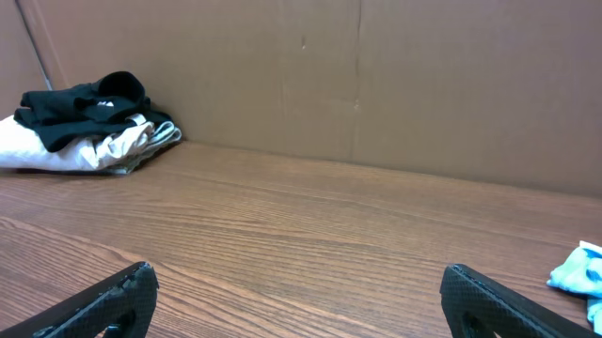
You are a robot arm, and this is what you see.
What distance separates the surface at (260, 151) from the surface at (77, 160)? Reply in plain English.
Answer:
Somewhere around 35.2 centimeters.
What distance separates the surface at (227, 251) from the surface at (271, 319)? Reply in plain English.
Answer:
Somewhere around 12.1 centimeters.
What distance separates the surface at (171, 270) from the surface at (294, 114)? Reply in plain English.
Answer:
Somewhere around 38.9 centimeters.
